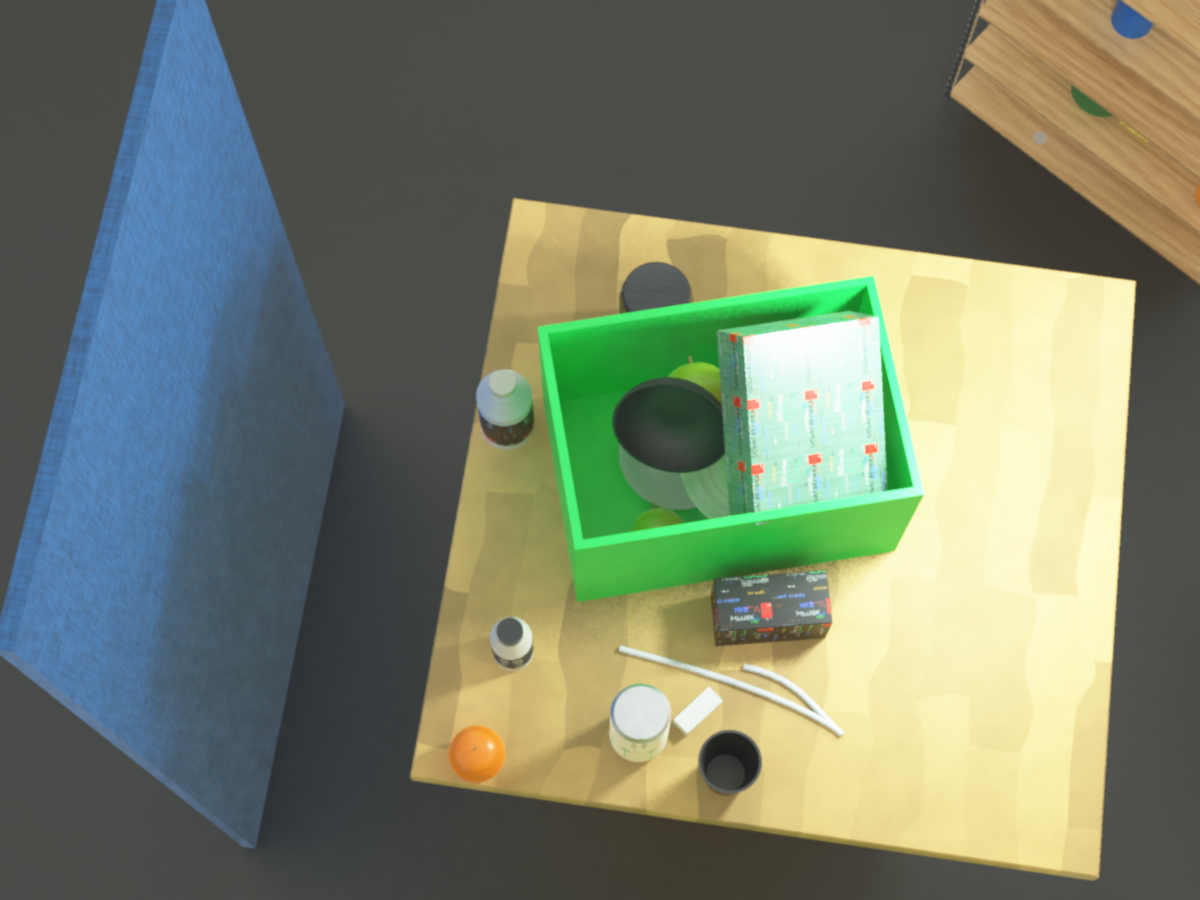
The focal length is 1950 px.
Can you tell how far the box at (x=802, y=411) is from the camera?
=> 2.09 m
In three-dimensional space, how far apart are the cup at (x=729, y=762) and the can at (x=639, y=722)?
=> 0.16 m
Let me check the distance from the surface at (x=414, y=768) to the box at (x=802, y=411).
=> 0.60 m
